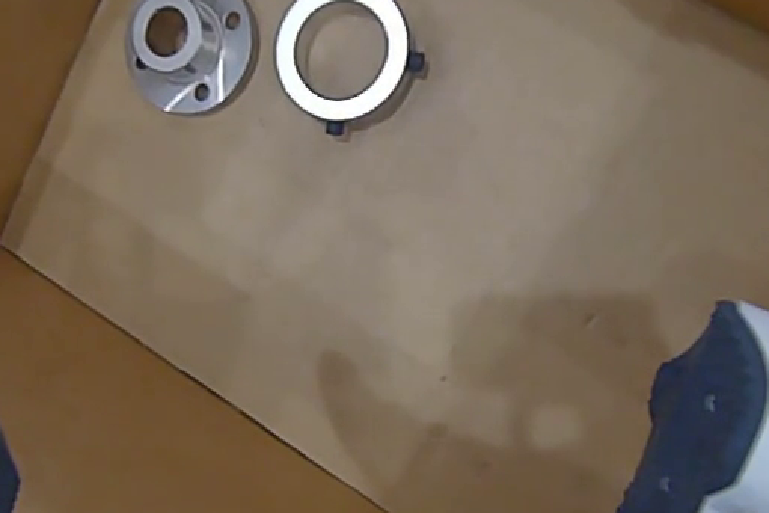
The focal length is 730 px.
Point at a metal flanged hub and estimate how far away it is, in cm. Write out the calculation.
Pixel: (187, 38)
Edges: (125, 40), (254, 40)
Size in pixels = 254 - 125 = 129 px
Physical size ≈ 4.9 cm
Depth = focal length × physical size / size in pixels = 730 × 4.9 / 129 = 27.7 cm
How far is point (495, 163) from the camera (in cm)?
26.3
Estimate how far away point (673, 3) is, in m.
0.239
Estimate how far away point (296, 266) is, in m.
0.291
